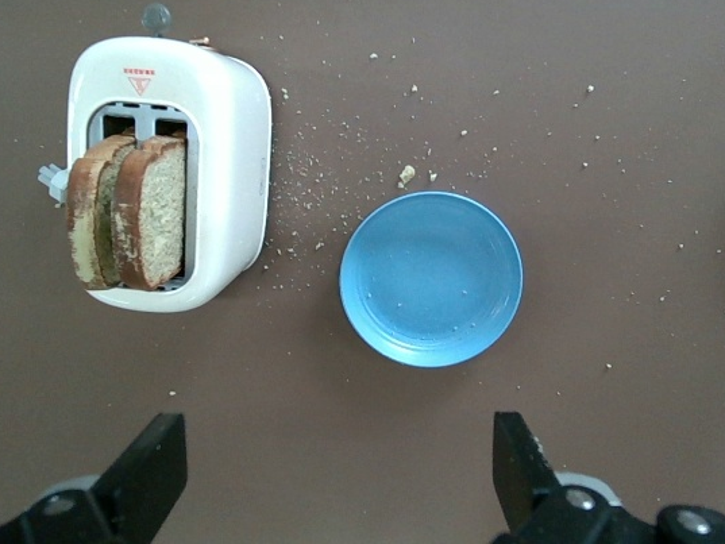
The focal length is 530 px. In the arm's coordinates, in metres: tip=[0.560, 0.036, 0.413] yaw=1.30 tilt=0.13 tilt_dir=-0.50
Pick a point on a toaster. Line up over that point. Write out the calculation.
Toaster: at (232, 166)
Spot straight below the gripper: (375, 201)
Error right in the picture ≈ -0.112 m
Error up in the picture ≈ 0.055 m
Picture right, in the arm's axes = (cos(yaw), sin(yaw)) = (cos(1.30), sin(1.30)) = (0.267, 0.964)
Picture up, in the arm's axes = (-sin(yaw), cos(yaw)) = (-0.964, 0.267)
Move = error right × picture right + error up × picture up = -0.112 × (0.267, 0.964) + 0.055 × (-0.964, 0.267) = (-0.083, -0.093) m
New position = tip + move = (0.560, 0.036) + (-0.083, -0.093) = (0.477, -0.057) m
Length of the move = √((-0.083)² + (-0.093)²) = 0.125 m
Lined up before the move (within 0.02 m)? 0.125 ≥ 0.02, so no
